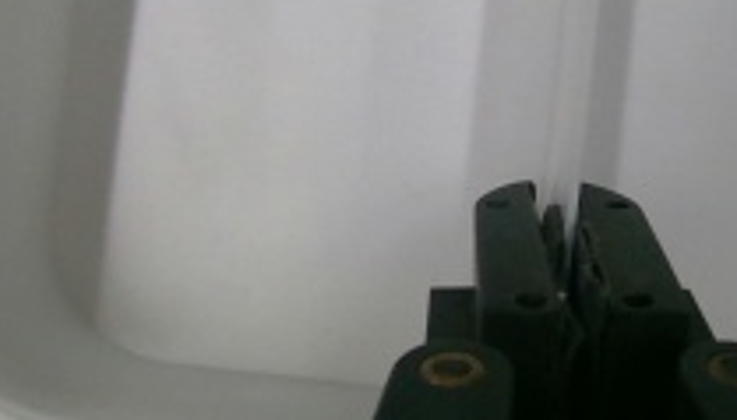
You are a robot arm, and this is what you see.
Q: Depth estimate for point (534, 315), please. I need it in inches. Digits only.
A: 3.0
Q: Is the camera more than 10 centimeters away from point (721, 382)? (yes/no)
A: no
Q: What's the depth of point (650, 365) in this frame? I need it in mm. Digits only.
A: 76
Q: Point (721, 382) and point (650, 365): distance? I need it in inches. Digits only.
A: 0.4
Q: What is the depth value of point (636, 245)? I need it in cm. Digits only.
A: 8.9
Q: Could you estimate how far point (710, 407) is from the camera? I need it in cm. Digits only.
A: 6.4
